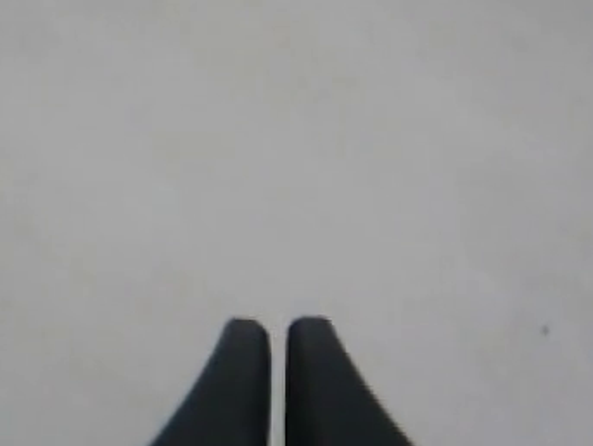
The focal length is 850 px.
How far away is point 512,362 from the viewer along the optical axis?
1.271 ft

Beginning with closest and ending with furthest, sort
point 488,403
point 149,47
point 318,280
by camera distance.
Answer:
point 488,403 → point 318,280 → point 149,47

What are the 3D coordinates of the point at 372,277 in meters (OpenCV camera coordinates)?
(0.036, 0.026, 0.408)

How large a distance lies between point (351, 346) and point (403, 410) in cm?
3.6

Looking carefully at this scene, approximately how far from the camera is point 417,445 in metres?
0.372

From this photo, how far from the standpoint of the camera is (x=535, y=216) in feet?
1.379

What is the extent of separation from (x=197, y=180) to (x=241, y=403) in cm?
34.8

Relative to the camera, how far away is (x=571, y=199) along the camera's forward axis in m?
0.424

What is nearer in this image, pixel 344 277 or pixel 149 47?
pixel 344 277

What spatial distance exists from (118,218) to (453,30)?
213mm

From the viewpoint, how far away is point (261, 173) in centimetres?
43.6

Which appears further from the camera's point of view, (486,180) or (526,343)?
(486,180)

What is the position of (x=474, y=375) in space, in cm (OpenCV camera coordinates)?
(7.9, 6.7, 38.5)

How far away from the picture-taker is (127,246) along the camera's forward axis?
1.373 feet

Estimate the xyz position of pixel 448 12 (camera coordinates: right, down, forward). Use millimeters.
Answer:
(87, -120, 481)

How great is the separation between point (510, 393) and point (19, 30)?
0.331 meters

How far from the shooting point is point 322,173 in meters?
0.435

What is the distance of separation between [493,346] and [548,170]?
0.099m

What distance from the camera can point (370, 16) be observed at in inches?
19.00

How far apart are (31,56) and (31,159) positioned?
0.070m

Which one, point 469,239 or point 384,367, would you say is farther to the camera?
point 469,239

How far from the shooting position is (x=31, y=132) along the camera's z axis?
0.452 m

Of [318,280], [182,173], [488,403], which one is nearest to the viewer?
[488,403]
